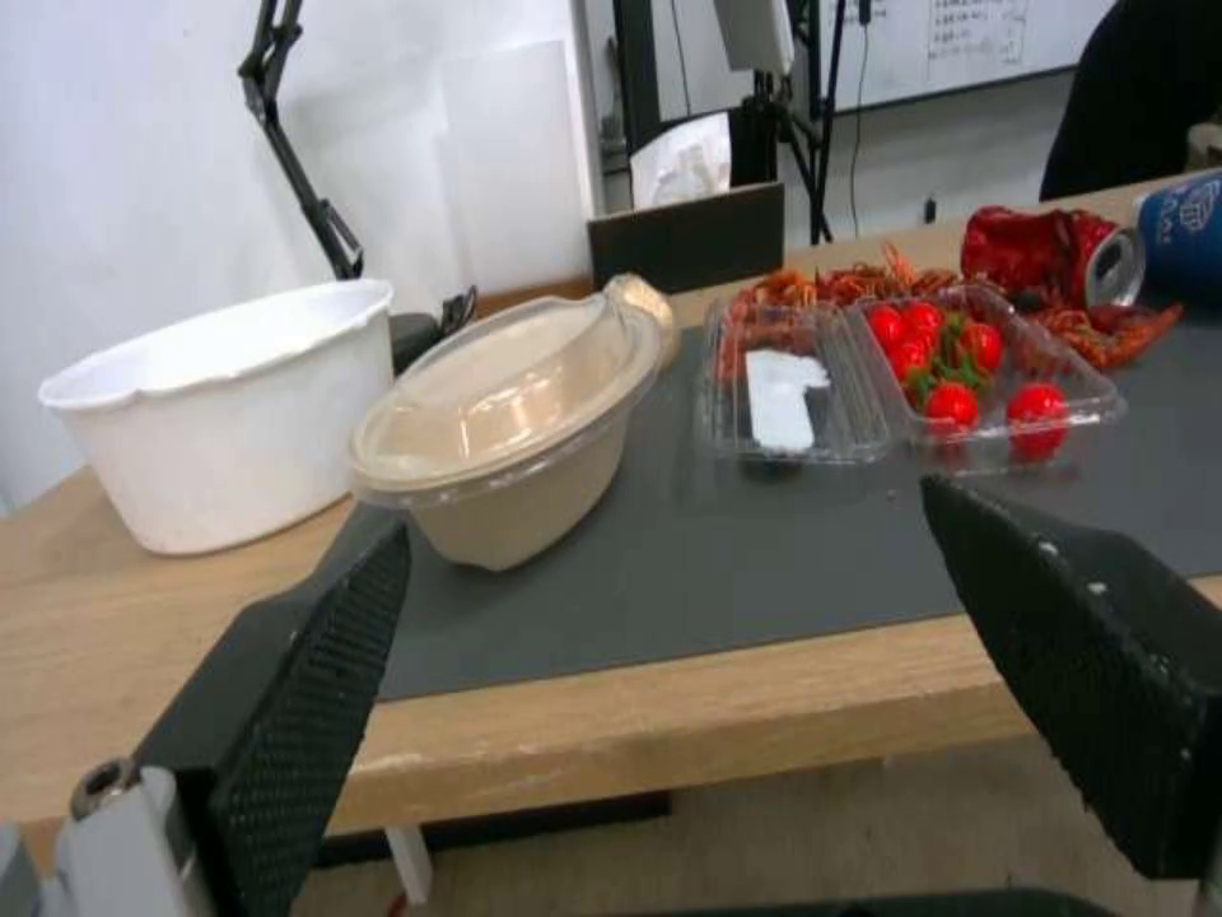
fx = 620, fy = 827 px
**Do you know how wide the beige shallow bowl at (494, 437) is? (in m)**
Around 0.131 m.

**distance from the tomato tray at (863, 415) to the beige shallow bowl at (494, 437)? (in m)**
Around 0.203 m.

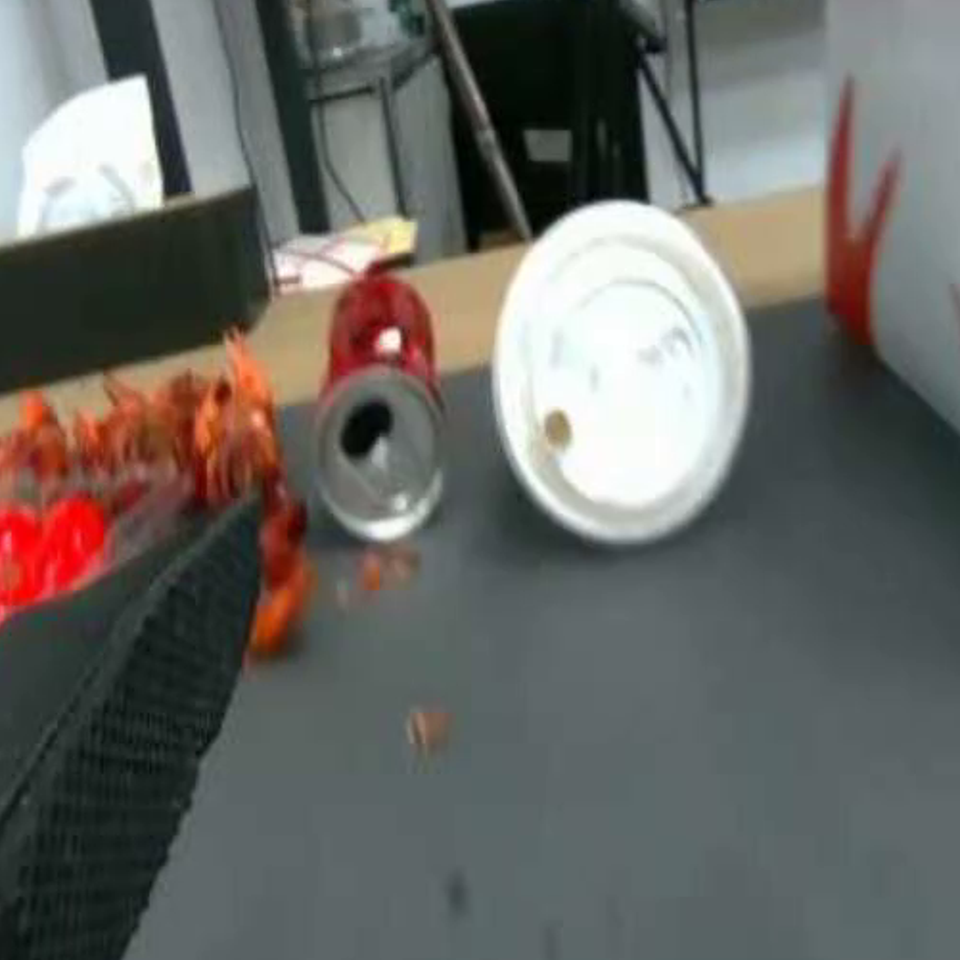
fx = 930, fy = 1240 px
**Do you know how wide the white lid is? (in m)**
Around 0.092 m.

**distance from the crushed red can at (382, 422) to the white lid at (623, 332)? (in m)**
Around 0.118 m.

